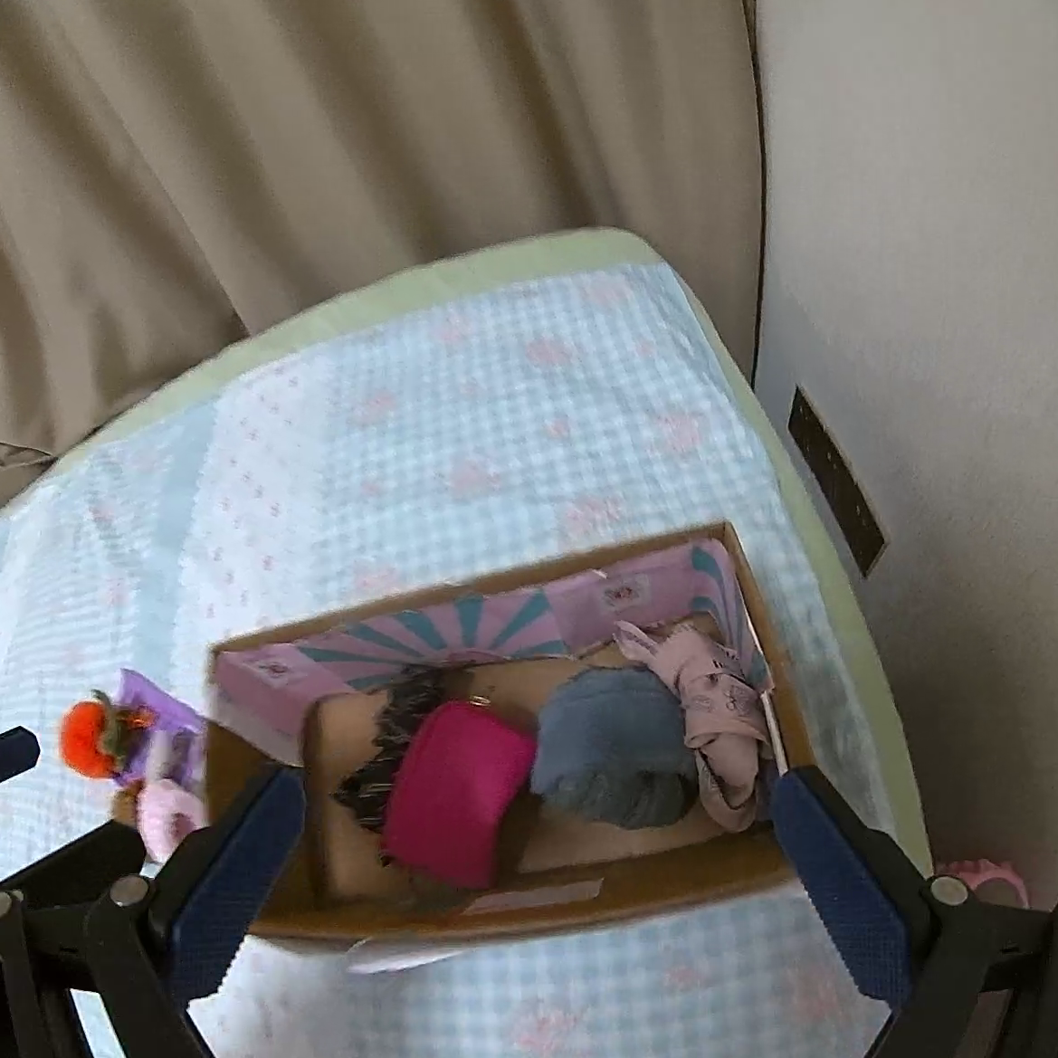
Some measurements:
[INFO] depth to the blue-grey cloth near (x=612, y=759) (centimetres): 26.3
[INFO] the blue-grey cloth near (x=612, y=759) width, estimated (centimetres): 7.7
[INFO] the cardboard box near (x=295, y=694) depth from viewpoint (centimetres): 35.1
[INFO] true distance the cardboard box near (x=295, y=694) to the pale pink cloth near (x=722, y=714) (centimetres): 27.1
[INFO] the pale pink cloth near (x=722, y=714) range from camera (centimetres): 24.3
